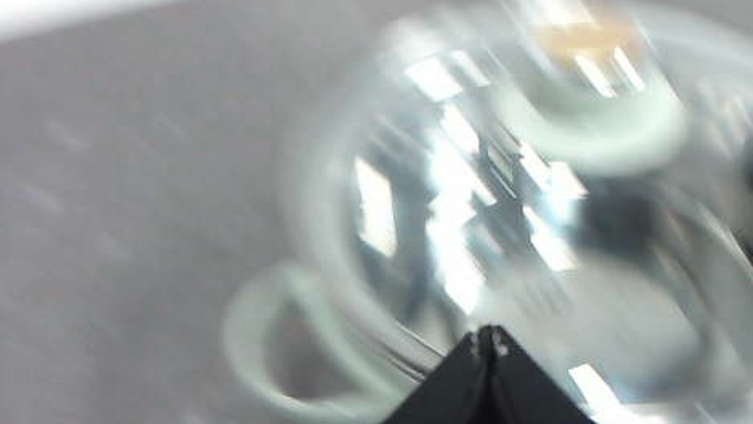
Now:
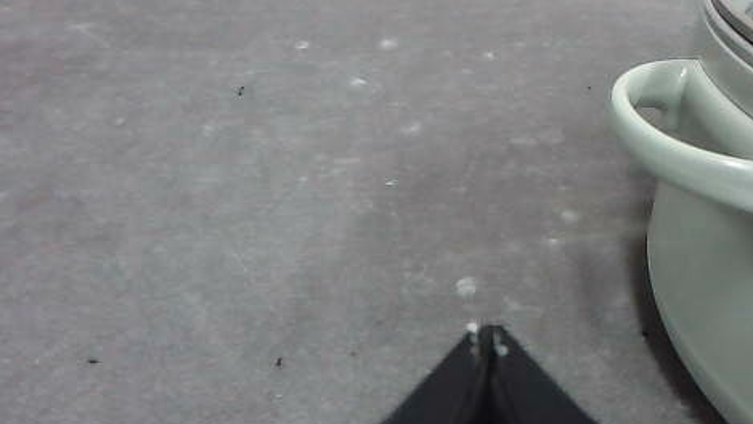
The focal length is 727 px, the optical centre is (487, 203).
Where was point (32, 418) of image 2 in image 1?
out of view
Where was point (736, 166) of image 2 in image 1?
[319, 406]
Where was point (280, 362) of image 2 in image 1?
out of view
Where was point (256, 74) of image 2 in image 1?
out of view
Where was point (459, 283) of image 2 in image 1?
[190, 423]
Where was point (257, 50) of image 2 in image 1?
out of view
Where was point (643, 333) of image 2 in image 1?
out of view
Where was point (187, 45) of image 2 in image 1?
out of view
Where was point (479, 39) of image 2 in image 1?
[170, 116]
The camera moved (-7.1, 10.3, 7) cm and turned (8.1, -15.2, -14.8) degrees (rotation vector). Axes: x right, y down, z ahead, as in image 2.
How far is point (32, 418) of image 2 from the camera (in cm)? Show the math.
In image 1: out of view, so can't triangulate
Depth by eye ≈ 26.4 cm
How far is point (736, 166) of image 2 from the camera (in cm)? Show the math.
In image 1: (319, 406)
Lens distortion: small
With the camera's turn undone = (319, 406) rotated by (-8.1, 15.2, 14.8) degrees = (450, 486)
Parallax in y = 486 − 166 = 320 px
Pixels from centre = 486 − 203 = 283 px
Depth = (focal length × move down − pixels from centre × move ahead) ÷ parallax = (727 × 10.3 − 283 × 7) ÷ 320 = (7488.1 − 1981) ÷ 320 = 5507.1 ÷ 320 = 17.2 cm
